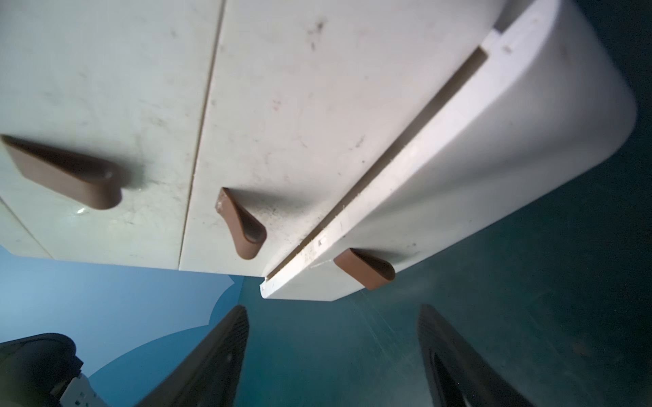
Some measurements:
### How far should I advance the hand so its fingertips are level with the drawer located at 327,72?
1.6 centimeters

### How far are the tips of the gripper jaws from the smooth hard handle located at 248,231?
5.3 centimeters

### How much up-down offset separates the drawer located at 327,72 from the TCP's approach line in the tool frame?
up 8.8 centimeters

